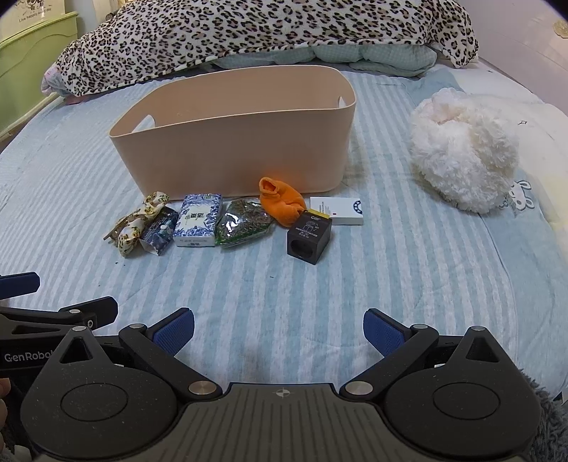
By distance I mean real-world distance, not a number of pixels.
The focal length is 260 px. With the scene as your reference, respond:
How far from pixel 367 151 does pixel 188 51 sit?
2.047 ft

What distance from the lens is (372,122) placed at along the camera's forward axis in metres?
0.435

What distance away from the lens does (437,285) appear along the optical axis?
245mm

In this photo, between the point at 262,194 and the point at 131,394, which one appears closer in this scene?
the point at 131,394

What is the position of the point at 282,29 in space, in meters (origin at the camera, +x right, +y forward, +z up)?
(0.000, 0.533, 0.590)

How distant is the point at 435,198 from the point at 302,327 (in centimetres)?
25.2

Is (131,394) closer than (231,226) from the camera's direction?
Yes

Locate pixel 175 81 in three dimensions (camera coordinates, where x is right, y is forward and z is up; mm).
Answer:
(-180, 354, 280)

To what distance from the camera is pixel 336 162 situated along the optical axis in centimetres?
28.3

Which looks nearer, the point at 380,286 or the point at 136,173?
the point at 380,286

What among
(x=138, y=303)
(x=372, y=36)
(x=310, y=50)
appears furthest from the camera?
(x=310, y=50)

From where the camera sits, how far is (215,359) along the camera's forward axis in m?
0.214

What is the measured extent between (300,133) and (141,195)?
24.5 cm

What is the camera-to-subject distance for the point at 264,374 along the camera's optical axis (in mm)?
208

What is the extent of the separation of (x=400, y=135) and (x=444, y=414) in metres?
0.474

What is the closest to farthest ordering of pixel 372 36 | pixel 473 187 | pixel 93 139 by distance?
pixel 473 187 → pixel 93 139 → pixel 372 36

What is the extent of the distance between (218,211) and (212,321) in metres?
0.124

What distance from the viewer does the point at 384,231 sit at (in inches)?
11.28

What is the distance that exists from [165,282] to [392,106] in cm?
55.4

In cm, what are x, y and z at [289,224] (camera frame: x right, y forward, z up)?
(0.8, 28.7, 2.7)

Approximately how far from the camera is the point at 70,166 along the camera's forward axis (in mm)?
399

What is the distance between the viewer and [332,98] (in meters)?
0.353

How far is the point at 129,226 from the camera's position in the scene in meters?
0.264
